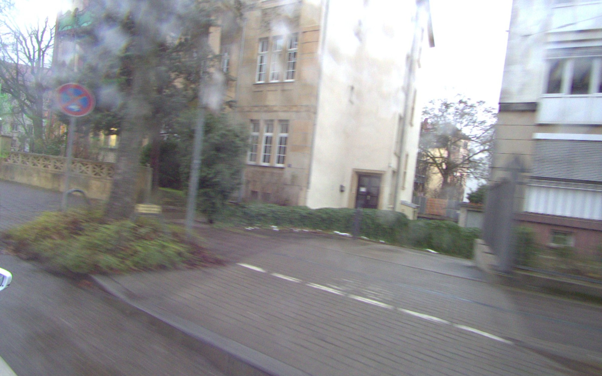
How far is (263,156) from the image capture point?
1573 centimetres

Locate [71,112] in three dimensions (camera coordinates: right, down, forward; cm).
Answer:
(-436, -152, 585)

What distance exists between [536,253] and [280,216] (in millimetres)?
6838

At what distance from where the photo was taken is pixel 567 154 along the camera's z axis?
10.2 metres

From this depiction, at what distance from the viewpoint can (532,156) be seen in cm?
1058

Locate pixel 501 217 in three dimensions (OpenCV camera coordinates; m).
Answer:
(4.57, 0.46, 7.11)

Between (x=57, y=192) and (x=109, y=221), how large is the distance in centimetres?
968

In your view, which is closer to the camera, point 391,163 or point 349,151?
point 391,163

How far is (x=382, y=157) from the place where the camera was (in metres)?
18.7

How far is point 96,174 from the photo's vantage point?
11.8m

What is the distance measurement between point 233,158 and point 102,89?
4632mm

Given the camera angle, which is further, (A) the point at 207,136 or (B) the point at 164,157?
(B) the point at 164,157

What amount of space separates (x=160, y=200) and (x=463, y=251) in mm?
15737

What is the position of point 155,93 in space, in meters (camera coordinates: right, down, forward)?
(-2.70, -1.82, 5.68)

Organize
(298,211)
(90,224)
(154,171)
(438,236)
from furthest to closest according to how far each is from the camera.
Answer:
(438,236) → (154,171) → (298,211) → (90,224)

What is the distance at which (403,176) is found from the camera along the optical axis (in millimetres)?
20754

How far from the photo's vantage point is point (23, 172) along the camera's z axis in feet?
46.1

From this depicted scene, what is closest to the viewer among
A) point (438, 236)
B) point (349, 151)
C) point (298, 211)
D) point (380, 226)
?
point (298, 211)

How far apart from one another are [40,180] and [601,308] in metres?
18.4

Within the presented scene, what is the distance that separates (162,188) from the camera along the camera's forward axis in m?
13.4

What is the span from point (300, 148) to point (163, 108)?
21.0ft

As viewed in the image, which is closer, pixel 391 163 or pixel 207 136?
pixel 207 136

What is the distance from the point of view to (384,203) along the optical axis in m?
18.6
